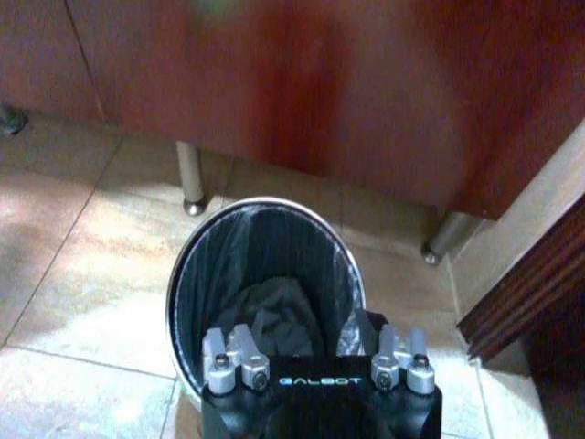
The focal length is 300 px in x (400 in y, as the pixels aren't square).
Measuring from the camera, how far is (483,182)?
536mm

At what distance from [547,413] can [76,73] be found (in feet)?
3.225

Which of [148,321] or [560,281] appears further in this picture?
[148,321]

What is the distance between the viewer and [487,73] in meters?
0.423

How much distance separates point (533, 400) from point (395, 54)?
23.98 inches

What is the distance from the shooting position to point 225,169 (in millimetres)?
805

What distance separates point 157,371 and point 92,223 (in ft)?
1.044

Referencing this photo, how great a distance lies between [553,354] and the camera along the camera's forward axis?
21.87 inches

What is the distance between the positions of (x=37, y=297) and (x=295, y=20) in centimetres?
62.0

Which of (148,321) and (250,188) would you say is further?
(250,188)

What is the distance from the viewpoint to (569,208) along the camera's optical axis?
442 millimetres

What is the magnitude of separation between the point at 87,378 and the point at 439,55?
695 millimetres

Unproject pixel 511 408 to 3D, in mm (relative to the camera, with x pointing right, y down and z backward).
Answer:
(443, 279, -601)

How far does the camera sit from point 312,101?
1.562 ft

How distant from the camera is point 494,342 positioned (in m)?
0.584

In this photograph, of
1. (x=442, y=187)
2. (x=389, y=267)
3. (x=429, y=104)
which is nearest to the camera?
(x=429, y=104)

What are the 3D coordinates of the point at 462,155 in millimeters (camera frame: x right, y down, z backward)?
(288, -89, -507)

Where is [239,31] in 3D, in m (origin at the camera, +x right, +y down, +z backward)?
(-0.078, -0.207, -0.424)

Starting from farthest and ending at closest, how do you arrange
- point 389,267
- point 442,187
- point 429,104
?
point 389,267, point 442,187, point 429,104

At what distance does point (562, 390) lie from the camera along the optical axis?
552 millimetres

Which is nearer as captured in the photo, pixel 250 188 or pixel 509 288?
pixel 509 288

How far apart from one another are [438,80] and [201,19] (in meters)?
0.348

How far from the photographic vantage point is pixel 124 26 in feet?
1.436
